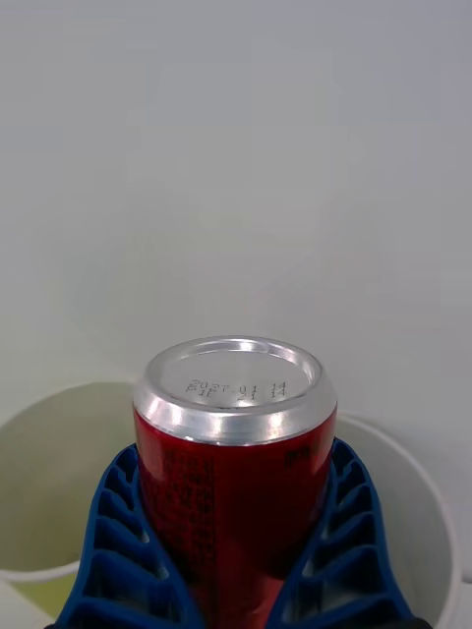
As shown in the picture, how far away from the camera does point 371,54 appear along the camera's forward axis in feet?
0.791

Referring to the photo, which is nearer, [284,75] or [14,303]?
[284,75]

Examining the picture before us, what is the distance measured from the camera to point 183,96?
289mm

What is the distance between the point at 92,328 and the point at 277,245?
0.225m

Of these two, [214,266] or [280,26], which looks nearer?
[280,26]

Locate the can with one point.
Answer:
(233,462)

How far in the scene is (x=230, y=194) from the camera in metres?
0.300

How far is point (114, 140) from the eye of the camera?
31.9cm

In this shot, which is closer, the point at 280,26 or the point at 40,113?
the point at 280,26

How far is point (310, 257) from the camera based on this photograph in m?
0.300

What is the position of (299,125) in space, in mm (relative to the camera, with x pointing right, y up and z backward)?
(47, 135, -270)

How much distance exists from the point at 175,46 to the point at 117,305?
22.7cm

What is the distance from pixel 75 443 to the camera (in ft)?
1.469

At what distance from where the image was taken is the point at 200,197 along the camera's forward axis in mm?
310

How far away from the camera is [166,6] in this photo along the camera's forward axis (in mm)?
270

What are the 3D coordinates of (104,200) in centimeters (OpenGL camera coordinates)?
(-11.3, 10.5, -34.3)

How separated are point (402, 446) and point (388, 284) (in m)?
0.173

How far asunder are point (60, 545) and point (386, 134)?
0.500m
